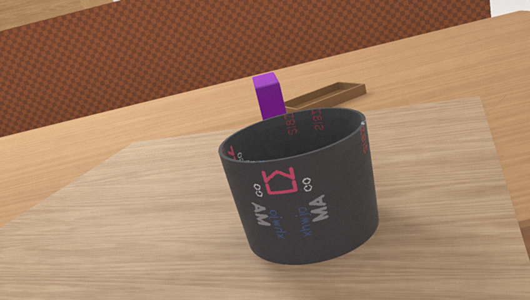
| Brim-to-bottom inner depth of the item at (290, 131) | 1.8 in |
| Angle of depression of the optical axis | 18° |
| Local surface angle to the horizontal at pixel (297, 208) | 88° |
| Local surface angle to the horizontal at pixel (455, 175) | 0° |
